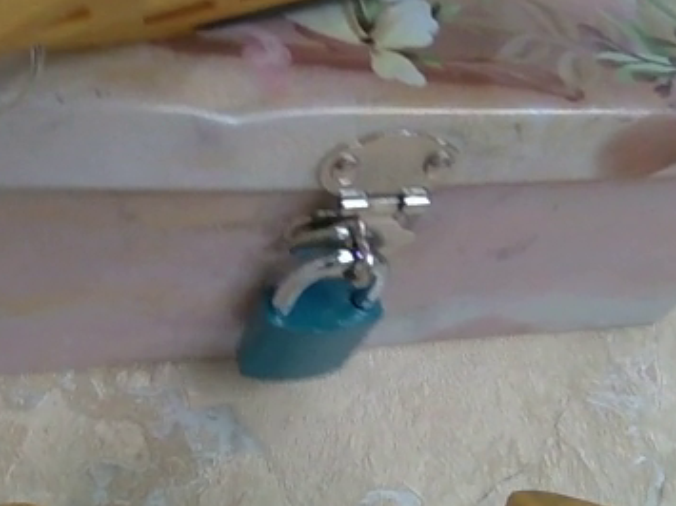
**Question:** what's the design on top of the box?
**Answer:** It has a floral design with pale flowers and green leaves.

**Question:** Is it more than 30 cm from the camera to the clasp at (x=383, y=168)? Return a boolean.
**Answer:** false

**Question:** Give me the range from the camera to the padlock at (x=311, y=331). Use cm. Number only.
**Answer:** 14.4

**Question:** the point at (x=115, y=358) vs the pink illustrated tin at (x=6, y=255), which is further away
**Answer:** point at (x=115, y=358)

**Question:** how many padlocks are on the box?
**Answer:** There is one padlock.

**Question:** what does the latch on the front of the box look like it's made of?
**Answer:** It looks like shiny silver metal.

